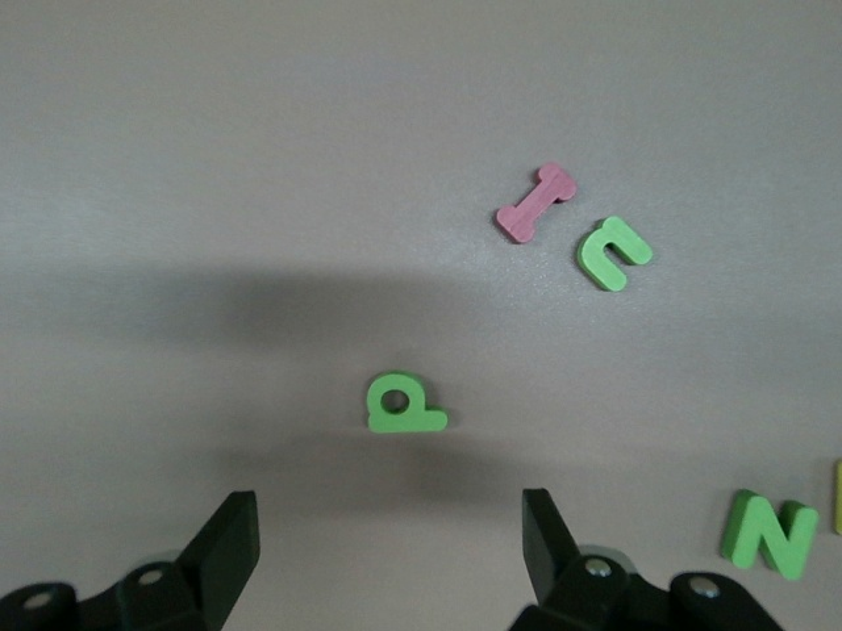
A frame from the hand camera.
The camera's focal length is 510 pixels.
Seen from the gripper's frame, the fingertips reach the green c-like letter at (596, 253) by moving 0.080 m right, 0.080 m up and 0.046 m forward.
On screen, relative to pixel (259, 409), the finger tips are lower.
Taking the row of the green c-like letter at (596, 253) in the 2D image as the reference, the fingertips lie below it.
